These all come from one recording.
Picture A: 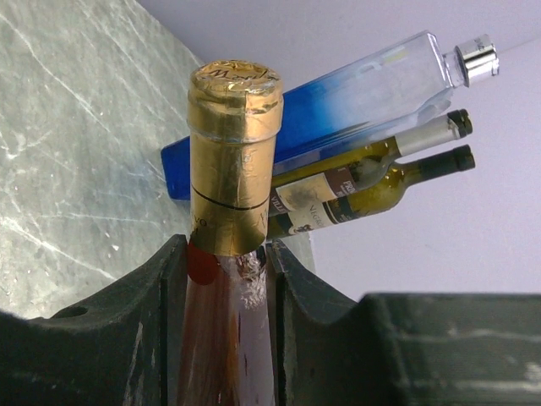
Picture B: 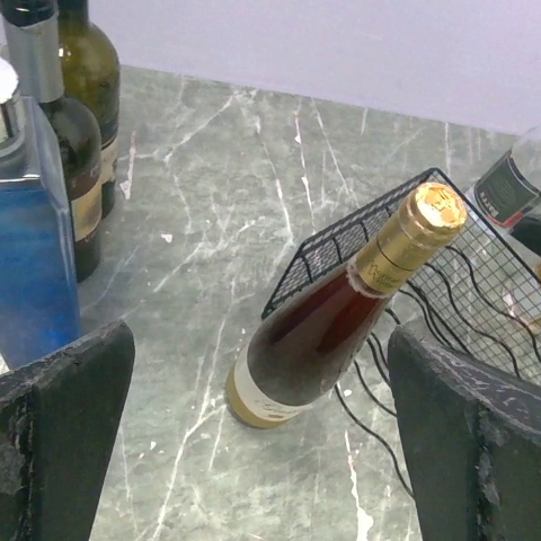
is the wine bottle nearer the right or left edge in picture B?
Left.
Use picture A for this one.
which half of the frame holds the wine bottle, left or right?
Right.
